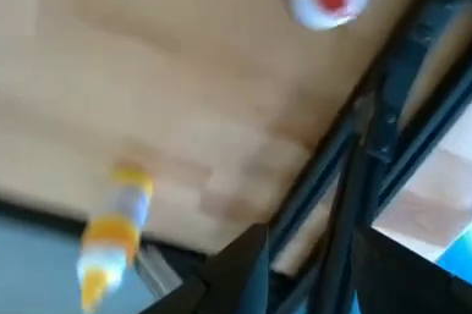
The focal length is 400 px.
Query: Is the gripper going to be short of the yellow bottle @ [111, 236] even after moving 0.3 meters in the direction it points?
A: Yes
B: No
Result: B
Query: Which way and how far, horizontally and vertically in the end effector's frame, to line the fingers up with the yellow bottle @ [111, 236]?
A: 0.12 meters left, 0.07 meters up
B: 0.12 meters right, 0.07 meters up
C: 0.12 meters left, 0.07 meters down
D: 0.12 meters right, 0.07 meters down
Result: C
